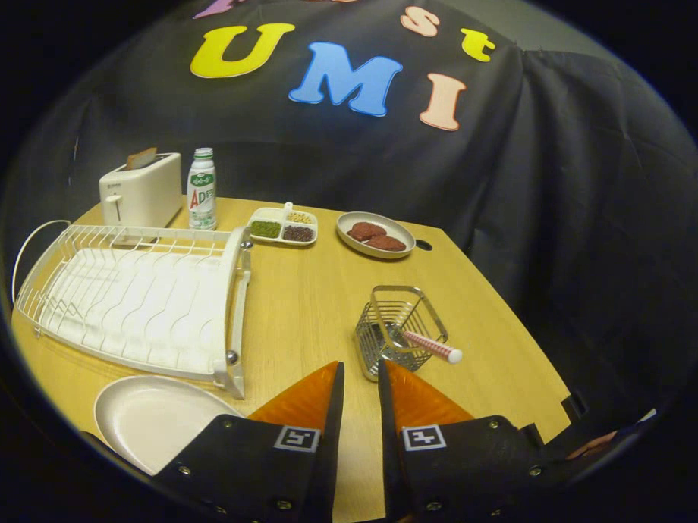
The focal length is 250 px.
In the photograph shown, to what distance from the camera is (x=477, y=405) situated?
0.804 feet

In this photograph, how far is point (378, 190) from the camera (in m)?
0.87

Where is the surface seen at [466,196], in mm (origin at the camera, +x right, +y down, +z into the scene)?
(490, -317, 929)

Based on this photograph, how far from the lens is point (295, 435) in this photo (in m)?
0.06

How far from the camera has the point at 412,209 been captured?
0.93 meters

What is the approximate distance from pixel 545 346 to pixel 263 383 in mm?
966

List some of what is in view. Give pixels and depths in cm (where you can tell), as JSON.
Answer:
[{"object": "table", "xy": [299, 304], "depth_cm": 36.3}, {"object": "spoon", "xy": [431, 346], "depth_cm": 20.1}, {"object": "wire basket", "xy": [400, 330]}]

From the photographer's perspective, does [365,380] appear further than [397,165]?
No

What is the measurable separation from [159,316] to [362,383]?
0.28 meters

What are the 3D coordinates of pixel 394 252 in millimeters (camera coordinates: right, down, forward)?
(97, -21, 519)

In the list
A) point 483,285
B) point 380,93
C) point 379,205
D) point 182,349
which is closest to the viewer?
point 182,349

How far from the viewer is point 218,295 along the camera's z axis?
0.589ft

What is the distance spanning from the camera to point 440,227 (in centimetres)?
99.3

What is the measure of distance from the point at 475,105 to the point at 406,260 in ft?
2.71

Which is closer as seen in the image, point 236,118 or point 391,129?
point 236,118

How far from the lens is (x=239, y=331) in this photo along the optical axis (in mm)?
264

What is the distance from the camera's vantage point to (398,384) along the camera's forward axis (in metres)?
0.11

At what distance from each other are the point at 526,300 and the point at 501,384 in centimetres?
69.6
